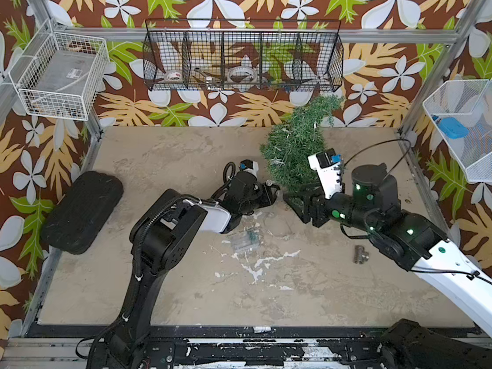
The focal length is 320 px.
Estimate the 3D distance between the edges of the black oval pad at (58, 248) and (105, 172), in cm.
24.9
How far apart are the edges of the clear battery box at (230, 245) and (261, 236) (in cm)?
9.4
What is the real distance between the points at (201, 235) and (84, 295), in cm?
47.2
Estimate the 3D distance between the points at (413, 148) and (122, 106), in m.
1.112
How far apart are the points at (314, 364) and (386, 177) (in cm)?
51.1
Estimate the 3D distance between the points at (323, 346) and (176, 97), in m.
0.886
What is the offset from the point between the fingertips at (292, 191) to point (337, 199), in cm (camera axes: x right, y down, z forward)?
7.0, 0.4, -10.0
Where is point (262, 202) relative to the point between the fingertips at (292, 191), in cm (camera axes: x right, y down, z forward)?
-4.8, 5.0, 20.1
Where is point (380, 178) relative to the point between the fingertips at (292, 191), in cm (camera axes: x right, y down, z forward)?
11.2, -4.0, -18.8
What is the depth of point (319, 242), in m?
0.948
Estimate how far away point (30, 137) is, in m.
0.877
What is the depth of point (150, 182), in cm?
108.5
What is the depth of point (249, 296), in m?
0.850
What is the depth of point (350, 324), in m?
0.812
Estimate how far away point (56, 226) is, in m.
0.909
